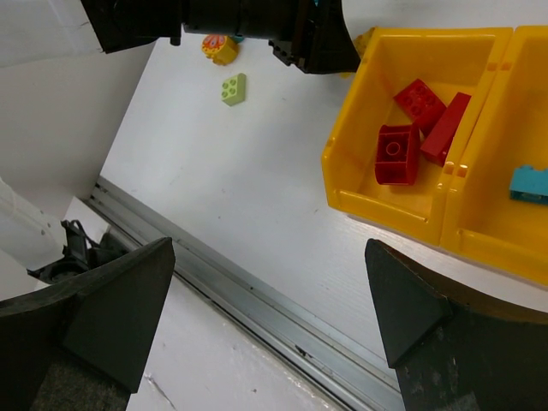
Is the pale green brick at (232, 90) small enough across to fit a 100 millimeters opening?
yes
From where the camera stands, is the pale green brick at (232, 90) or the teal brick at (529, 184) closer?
the teal brick
